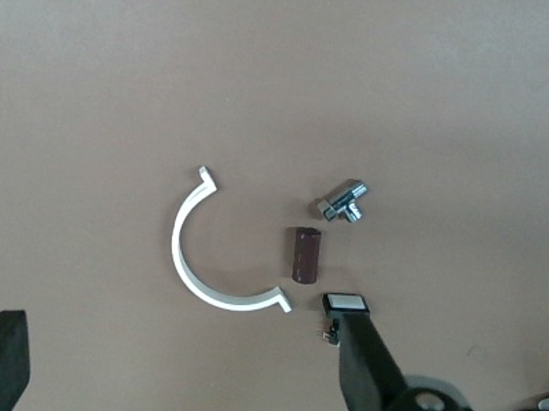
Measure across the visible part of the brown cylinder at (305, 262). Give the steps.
True size ≈ 6.6 cm
Edges: (303, 283), (309, 229)
Size in pixels = sqrt((309 - 303)^2 + (283 - 229)^2) = 54 px
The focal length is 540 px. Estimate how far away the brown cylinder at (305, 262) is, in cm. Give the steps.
Distance = focal length * true size / size in pixels = 540 * 6.6 / 54 = 66.0 cm
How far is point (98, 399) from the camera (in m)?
0.674
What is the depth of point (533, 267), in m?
0.651
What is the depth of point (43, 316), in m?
0.656
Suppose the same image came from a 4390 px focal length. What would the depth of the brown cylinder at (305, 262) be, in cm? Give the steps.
Distance = focal length * true size / size in pixels = 4390 * 6.6 / 54 = 536.6 cm
